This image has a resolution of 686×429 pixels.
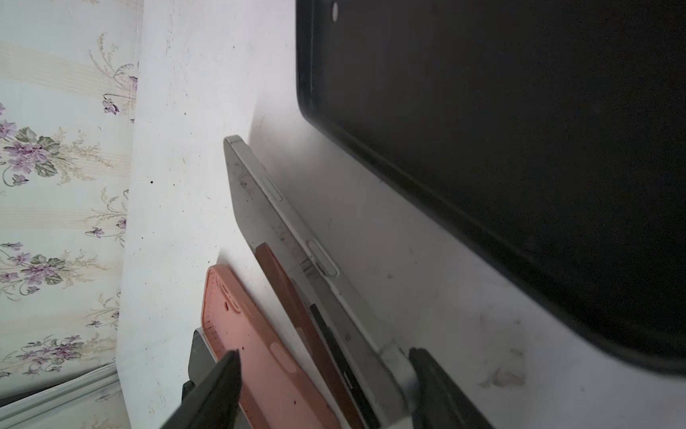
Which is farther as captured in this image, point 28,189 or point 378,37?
point 28,189

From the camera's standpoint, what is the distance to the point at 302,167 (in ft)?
0.50

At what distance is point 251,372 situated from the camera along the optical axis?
0.670ft

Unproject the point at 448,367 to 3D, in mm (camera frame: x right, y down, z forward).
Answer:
(41, 56, 110)

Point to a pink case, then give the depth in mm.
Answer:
(267, 370), 190 mm

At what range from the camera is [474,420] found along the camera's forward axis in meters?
0.07

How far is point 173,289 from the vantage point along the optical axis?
311 mm

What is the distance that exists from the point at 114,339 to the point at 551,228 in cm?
83.4

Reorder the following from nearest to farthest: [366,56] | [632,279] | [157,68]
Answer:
[632,279]
[366,56]
[157,68]

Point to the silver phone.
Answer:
[278,225]

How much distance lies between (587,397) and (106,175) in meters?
0.57

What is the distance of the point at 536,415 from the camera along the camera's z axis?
3.67 inches

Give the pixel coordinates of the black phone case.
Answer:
(527,141)

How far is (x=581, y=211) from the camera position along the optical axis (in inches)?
3.16

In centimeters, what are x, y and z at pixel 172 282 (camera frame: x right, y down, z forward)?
(-20.6, 7.6, 31.2)

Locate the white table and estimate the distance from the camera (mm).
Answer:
(180, 141), 265 mm

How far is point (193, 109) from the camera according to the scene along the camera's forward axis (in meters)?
0.24

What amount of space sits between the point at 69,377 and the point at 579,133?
37.44 inches

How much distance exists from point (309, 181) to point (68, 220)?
512 mm

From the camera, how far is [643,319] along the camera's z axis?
75 millimetres

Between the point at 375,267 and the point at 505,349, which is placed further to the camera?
the point at 375,267
